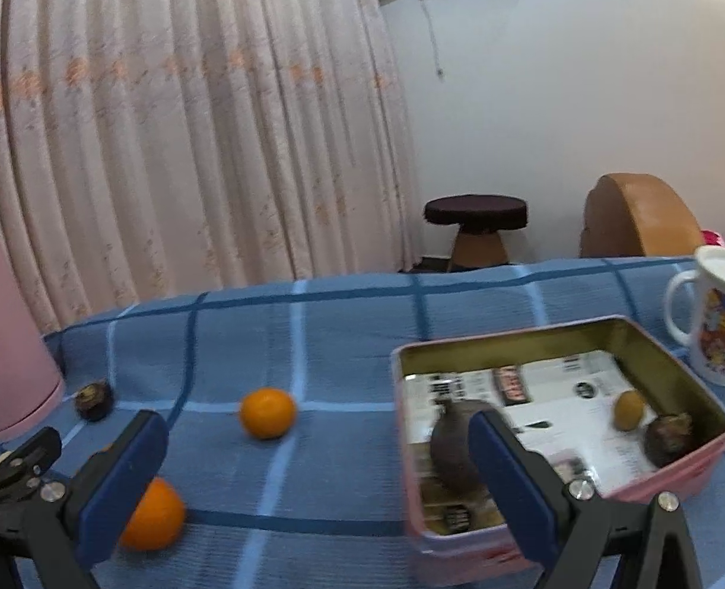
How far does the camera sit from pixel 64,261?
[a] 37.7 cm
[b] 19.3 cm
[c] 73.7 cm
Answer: c
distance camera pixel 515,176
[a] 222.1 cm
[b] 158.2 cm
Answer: a
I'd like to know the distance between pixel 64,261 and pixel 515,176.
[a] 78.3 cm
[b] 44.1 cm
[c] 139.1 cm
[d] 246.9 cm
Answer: d
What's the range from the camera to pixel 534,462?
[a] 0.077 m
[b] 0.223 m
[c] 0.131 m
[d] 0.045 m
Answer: a
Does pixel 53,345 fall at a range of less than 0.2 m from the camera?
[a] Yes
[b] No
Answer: b
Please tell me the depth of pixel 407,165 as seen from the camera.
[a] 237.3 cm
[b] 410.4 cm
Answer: a
